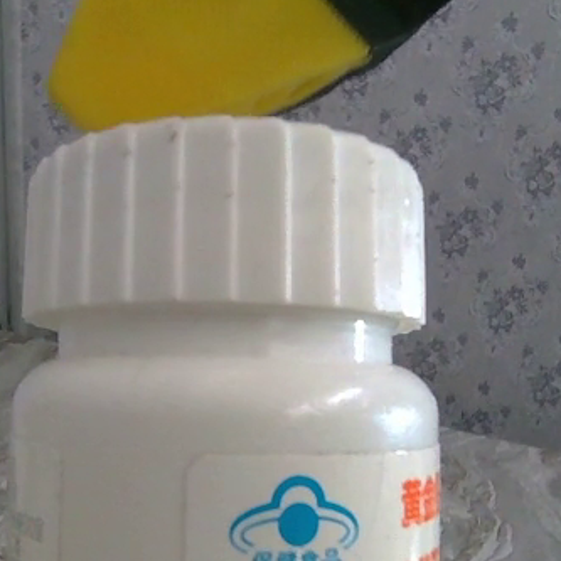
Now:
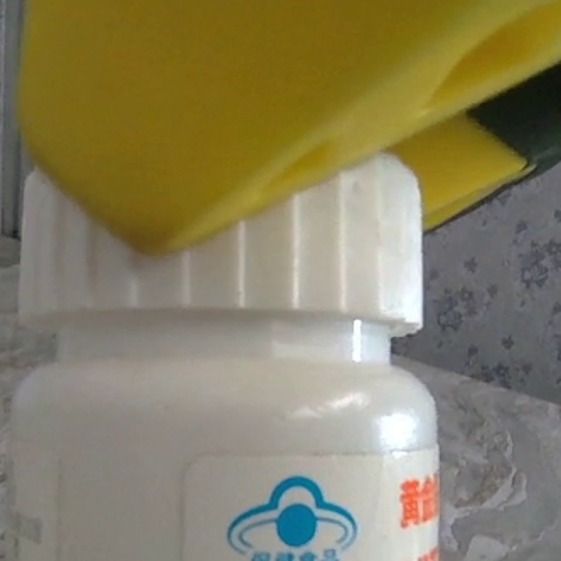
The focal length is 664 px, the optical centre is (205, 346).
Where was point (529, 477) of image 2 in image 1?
[514, 528]
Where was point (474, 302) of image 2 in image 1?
[446, 351]
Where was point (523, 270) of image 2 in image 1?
[489, 317]
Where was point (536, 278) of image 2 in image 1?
[503, 324]
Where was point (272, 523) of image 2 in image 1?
moved
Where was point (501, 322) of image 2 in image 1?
[474, 369]
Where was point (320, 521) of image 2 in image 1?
moved
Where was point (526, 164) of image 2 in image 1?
moved
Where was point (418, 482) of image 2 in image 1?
on the gripper
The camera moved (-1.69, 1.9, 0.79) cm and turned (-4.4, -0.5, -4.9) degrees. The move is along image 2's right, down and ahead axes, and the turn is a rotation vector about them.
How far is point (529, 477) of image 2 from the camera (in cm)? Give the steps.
Same point in image 1: (514, 528)
Lens distortion: small
Corrected for the turn = (514, 528) rotated by (4.4, 0.5, 4.9) degrees = (501, 500)
Parallax in x = 501 - 529 = -28 px
Pixels from centre = 501 - 205 = 296 px
Depth = (focal length × move right - pixels from centre × move ahead) / parallax = (664 × (-1.69) - 296 × 0.79) / (-28) = (-1122.16 - 233.84) / (-28) = -1356 / (-28) = 48.4 cm
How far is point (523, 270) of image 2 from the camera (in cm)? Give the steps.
Same point in image 1: (489, 317)
Lens distortion: small
Corrected for the turn = (489, 317) rotated by (4.4, 0.5, 4.9) degrees = (501, 290)
Parallax in x = 501 - 523 = -22 px
Pixels from centre = 501 - 205 = 296 px
Depth = (focal length × move right - pixels from centre × move ahead) / parallax = (664 × (-1.69) - 296 × 0.79) / (-22) = (-1122.16 - 233.84) / (-22) = -1356 / (-22) = 61.6 cm
